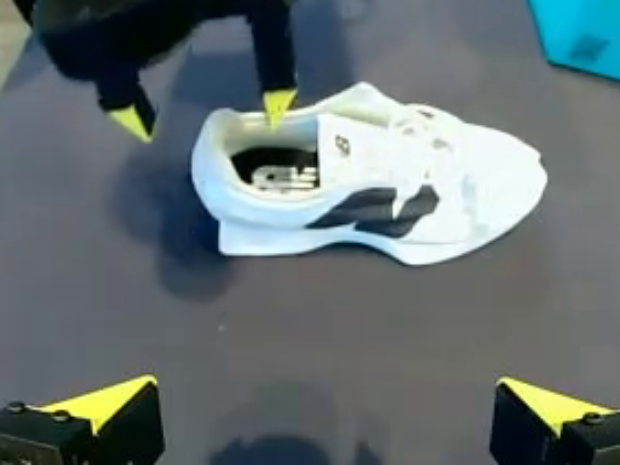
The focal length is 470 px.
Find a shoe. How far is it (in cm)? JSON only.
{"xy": [387, 179], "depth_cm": 31.9}
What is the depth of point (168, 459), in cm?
30.7
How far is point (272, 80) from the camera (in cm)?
25.7
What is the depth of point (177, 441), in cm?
31.3
